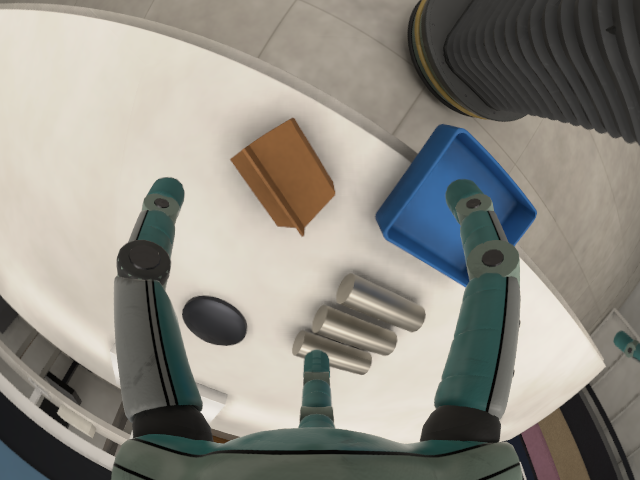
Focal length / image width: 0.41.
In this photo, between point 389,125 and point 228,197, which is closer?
point 228,197

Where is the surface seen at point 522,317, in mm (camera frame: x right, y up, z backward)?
(398, -152, -386)

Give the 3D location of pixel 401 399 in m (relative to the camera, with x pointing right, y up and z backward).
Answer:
(0.190, -0.372, -0.505)

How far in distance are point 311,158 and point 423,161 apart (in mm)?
106

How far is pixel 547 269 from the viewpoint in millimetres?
1305

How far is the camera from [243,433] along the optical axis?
0.63 meters

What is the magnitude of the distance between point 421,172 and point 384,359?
334mm

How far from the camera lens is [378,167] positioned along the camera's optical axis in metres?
0.25

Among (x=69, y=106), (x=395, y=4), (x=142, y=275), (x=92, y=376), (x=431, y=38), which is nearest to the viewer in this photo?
(x=142, y=275)

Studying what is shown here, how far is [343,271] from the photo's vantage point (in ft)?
1.04

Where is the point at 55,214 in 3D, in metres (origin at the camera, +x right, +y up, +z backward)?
(-0.431, 0.042, -0.264)

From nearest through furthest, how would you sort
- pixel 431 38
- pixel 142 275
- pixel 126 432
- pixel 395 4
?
pixel 142 275
pixel 431 38
pixel 395 4
pixel 126 432

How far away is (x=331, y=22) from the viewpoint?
718mm

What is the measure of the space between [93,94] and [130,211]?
16.2cm

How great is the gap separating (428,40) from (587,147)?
1.32 meters

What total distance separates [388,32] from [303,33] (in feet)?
1.04

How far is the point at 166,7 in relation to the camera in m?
0.62

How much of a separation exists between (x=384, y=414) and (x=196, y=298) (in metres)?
0.54

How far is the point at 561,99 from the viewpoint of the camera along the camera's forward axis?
1.028ft

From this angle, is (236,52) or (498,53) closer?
(236,52)

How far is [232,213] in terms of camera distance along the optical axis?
27.6 centimetres

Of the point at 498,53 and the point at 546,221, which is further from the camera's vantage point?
the point at 546,221

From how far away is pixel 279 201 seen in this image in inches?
7.11
